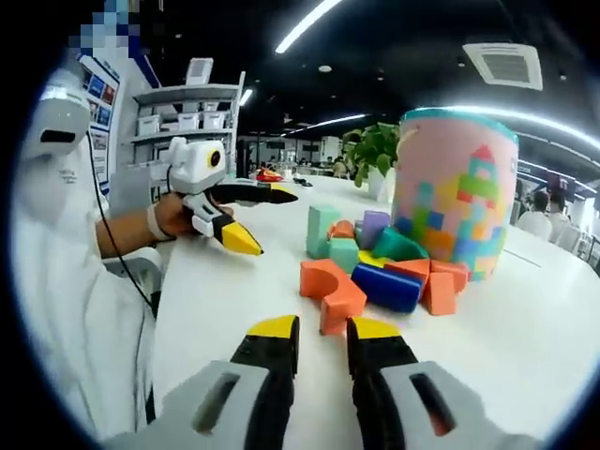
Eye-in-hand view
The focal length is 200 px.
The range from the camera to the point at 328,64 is 241.9 centimeters.
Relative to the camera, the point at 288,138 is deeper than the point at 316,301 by 534.9 centimeters.
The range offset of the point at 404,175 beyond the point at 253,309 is 9.5 centimeters.
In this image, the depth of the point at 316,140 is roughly 564.4 centimeters.
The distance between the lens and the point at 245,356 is 6.1 centimeters.
